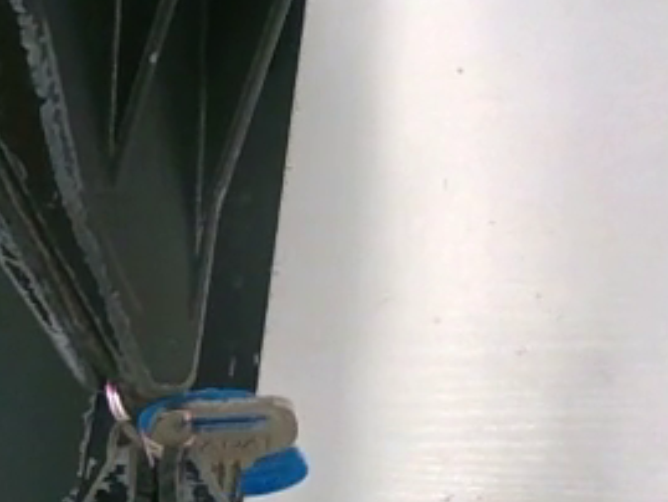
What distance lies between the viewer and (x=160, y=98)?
152 millimetres

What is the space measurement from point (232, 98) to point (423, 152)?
0.934ft

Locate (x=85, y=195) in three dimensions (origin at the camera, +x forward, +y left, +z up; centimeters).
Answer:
(13.6, 3.2, 0.7)

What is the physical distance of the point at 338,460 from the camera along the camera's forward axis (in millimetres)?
373

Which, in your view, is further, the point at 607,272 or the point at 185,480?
the point at 607,272

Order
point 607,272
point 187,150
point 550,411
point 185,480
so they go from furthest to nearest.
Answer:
point 607,272
point 550,411
point 187,150
point 185,480

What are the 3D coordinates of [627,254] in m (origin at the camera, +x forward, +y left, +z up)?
(0.404, -0.103, -0.002)

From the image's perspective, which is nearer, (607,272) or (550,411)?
(550,411)

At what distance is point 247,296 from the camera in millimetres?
415

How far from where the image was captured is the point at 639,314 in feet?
1.280

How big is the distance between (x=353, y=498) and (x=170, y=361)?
22.1cm

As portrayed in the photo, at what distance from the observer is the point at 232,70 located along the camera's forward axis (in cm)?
16.1

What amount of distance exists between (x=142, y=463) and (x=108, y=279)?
0.084ft

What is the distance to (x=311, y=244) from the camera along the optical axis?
424 millimetres

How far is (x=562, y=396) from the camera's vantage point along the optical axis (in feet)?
1.234

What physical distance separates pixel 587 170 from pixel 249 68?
28.6cm

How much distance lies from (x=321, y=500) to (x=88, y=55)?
257 millimetres

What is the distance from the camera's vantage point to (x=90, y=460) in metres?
0.386

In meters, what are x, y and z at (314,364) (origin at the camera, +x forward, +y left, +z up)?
(0.395, 0.008, -0.042)

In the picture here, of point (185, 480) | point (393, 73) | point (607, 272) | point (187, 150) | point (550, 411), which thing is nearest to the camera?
point (185, 480)

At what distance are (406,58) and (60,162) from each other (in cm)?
35.3

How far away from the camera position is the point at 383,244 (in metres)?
0.420
